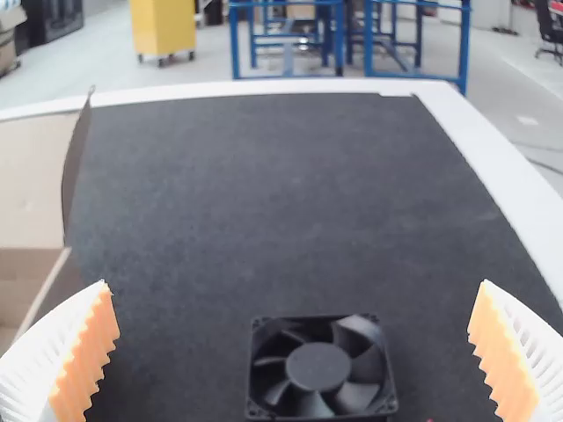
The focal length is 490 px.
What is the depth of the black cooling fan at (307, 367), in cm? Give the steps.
Physical span ≈ 9.2 cm
Opposite edges: (250, 367), (391, 367)
Span in the image = 391 - 250 = 141 px
Depth = focal length × physical span / span in the image = 490 × 9.2 / 141 = 32.0 cm
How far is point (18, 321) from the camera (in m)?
0.36
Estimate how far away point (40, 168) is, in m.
0.35
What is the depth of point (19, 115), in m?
0.97
